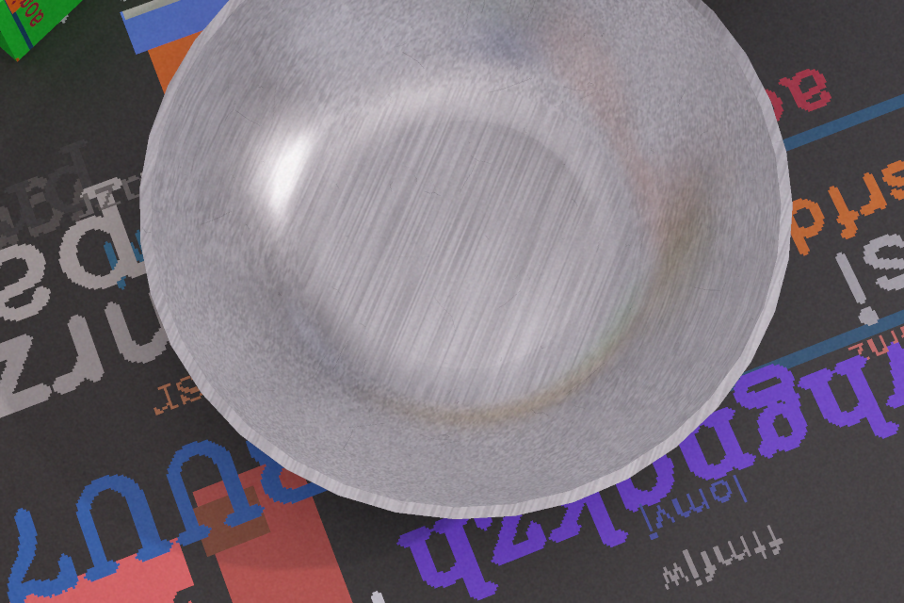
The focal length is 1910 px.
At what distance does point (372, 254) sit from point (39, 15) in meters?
0.12

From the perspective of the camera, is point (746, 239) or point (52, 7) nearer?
point (746, 239)

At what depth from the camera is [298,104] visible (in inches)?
21.27

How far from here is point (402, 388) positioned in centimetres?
52.5

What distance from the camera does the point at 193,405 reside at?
20.81 inches

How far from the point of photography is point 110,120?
554mm

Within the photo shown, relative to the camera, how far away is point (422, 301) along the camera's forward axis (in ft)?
1.75

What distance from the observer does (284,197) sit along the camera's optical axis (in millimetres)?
538

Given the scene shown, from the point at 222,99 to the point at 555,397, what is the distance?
0.12 meters

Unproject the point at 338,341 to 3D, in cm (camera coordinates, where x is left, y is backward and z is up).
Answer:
(3.1, -52.9, -1.1)

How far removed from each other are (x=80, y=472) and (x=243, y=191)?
0.09 m

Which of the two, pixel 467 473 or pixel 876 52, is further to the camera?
pixel 876 52

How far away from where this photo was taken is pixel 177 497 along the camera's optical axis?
0.52 metres

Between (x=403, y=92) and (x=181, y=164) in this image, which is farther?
(x=403, y=92)

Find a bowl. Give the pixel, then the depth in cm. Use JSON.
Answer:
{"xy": [465, 238], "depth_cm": 53.8}

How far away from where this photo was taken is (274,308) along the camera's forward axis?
52.5 cm

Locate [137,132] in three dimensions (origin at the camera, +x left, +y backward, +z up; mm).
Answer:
(91, -553, 49)

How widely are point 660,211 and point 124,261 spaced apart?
0.498 ft
